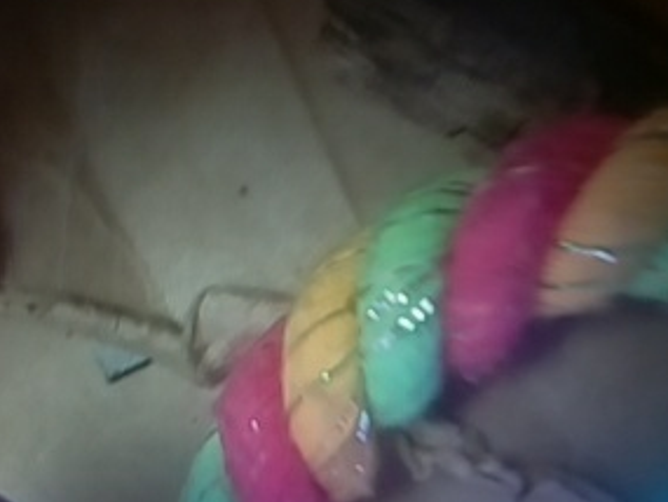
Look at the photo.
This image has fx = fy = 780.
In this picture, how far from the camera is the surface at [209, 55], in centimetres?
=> approximately 10.3 cm
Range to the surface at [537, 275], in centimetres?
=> approximately 6.8 cm
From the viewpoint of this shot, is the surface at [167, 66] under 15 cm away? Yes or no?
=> yes
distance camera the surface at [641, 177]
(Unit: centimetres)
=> approximately 6.4 cm
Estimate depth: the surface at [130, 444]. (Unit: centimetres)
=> approximately 9.8 cm
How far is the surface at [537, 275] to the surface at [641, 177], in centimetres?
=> approximately 1.2 cm
